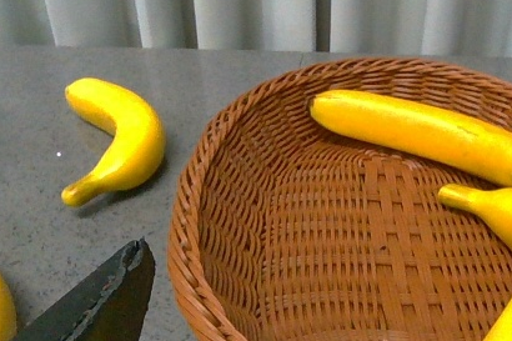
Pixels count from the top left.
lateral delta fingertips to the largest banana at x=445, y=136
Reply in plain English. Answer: The lateral offset of the largest banana at x=445, y=136 from the gripper fingertips is 9.8 cm right.
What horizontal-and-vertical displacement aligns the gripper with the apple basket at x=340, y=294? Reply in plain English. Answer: To aim the arm at the apple basket, jog it 1.6 cm right and 14.6 cm down.
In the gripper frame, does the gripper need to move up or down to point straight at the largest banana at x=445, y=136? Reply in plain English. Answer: In the tool frame, the vertical direction toward the largest banana at x=445, y=136 is down.
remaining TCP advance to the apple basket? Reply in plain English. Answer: The forward offset of the apple basket from the gripper's fingertips along the gripper's axis is 12.2 cm.
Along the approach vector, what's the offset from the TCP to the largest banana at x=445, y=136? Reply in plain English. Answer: The approach depth from the fingertips to the largest banana at x=445, y=136 is about 23.8 cm.
